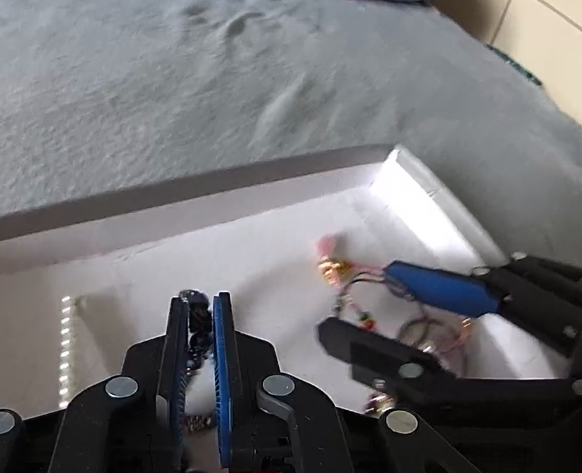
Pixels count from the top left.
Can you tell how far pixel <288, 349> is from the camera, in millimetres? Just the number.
176
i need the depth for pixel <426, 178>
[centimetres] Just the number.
24.2
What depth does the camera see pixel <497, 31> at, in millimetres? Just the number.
1192
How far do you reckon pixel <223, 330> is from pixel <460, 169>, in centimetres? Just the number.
31.4
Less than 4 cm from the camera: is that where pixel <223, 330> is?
No
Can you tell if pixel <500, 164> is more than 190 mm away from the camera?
Yes
